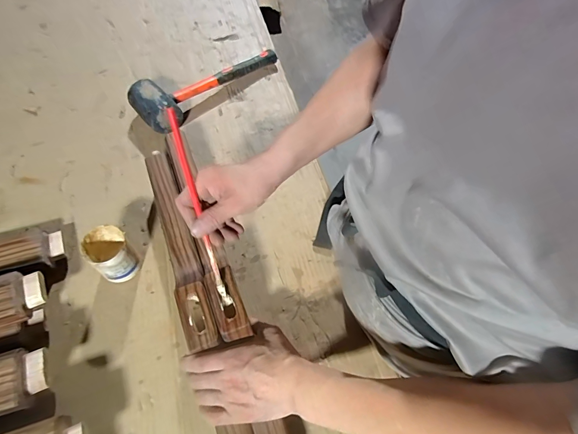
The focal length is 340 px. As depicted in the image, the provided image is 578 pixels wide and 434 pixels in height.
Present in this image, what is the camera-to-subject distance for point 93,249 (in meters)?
0.515

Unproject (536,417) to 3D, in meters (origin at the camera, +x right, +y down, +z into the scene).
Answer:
(0.183, 0.148, 0.250)

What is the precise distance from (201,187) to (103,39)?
771 mm

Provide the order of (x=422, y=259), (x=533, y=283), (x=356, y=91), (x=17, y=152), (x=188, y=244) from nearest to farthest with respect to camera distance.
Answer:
(x=533, y=283) → (x=422, y=259) → (x=356, y=91) → (x=188, y=244) → (x=17, y=152)

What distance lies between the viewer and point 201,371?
402 mm

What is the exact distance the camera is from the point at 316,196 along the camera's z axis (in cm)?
64.1

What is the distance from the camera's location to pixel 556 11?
161 millimetres

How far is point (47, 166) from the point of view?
66.3cm

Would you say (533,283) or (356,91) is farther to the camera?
(356,91)

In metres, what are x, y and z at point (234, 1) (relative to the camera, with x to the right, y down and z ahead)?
(-0.164, -0.644, 1.015)

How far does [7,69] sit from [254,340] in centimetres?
91.6

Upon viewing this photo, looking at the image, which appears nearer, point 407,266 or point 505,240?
point 505,240

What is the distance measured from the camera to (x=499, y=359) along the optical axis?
0.305 m

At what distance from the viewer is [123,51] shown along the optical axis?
0.861 m

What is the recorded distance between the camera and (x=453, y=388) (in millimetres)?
302

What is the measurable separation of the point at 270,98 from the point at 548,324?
668 mm

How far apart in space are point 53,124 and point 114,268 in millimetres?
438

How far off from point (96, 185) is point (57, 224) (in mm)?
95

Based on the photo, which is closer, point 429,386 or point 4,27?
point 429,386

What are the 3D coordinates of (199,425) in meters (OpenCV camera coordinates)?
(-0.118, 0.275, 0.446)

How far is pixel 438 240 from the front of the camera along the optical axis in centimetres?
29.5

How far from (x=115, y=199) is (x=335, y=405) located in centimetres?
51.3

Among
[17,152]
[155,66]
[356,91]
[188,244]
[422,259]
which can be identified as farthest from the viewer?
[155,66]
